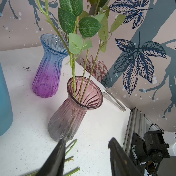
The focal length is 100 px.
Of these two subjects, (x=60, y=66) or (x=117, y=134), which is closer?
(x=60, y=66)

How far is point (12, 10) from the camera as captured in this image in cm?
42.1

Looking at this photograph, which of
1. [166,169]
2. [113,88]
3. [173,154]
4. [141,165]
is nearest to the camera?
[173,154]

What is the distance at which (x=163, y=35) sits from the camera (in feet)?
1.56

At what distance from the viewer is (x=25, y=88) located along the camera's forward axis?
15.98 inches

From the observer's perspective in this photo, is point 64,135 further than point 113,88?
No

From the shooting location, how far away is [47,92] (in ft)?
1.31

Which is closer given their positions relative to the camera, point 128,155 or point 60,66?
point 60,66

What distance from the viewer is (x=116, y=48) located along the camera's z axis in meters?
0.61

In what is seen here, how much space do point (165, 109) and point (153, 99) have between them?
0.291 ft

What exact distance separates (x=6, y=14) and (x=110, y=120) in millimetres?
663

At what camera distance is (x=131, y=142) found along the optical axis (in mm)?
491

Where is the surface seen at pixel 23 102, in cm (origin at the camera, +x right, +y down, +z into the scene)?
(-24.2, 5.0, 37.1)

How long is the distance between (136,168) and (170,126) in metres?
0.80

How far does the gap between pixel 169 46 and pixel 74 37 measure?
0.53m

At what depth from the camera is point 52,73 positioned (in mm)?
353

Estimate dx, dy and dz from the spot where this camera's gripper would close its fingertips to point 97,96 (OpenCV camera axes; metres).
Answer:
(0.026, -0.027, 0.176)

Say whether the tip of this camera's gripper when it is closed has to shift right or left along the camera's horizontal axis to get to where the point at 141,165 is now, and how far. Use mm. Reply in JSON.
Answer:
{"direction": "right", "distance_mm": 229}

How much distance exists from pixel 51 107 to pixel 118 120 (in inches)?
14.22

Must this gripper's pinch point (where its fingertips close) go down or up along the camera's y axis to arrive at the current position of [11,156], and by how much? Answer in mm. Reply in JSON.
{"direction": "down", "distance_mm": 123}

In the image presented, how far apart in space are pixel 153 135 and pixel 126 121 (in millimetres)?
189

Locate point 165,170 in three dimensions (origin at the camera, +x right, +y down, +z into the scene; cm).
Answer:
(36.7, 36.6, 48.2)

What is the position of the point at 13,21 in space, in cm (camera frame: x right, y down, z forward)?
(-34.8, -29.1, 45.2)

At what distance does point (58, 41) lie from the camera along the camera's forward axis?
0.34 meters

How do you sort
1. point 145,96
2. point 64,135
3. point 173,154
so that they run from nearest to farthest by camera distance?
point 64,135 < point 173,154 < point 145,96

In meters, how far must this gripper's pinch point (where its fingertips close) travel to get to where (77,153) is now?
0.31

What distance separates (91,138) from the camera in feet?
1.36
